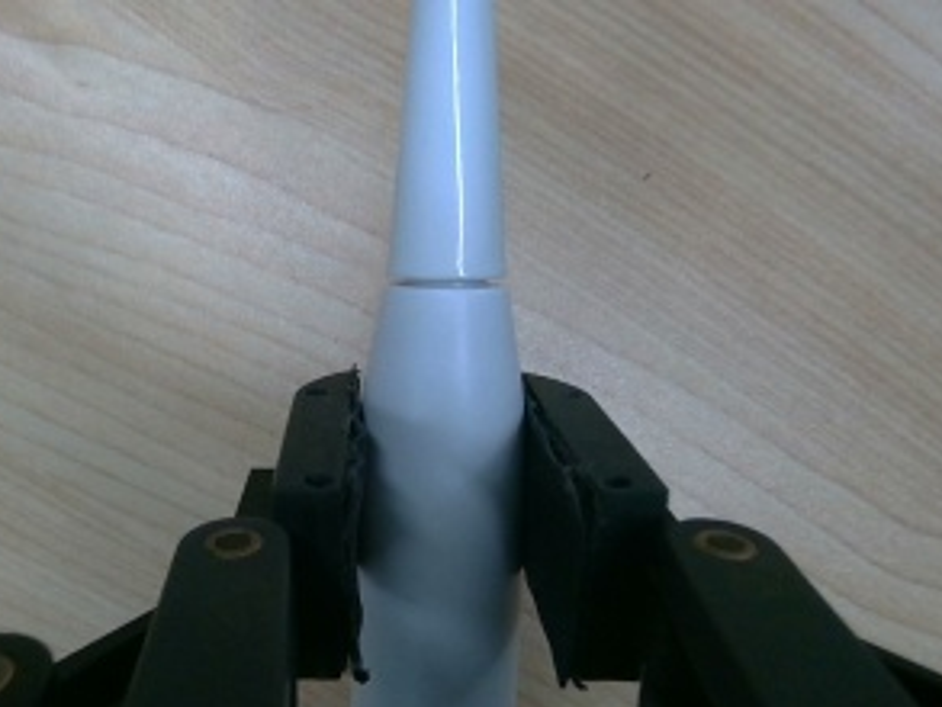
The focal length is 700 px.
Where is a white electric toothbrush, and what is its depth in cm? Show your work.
Pixel: (445, 387)
Endpoints: (365, 384), (520, 387)
Size in pixels = sqrt((520 - 365)**2 + (387 - 384)**2) = 155 px
Physical size ~ 2.0 cm
Depth = focal length * physical size / size in pixels = 700 * 2.0 / 155 = 9.0 cm
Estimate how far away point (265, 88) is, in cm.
14.3
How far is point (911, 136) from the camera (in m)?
0.142
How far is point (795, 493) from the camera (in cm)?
14.1
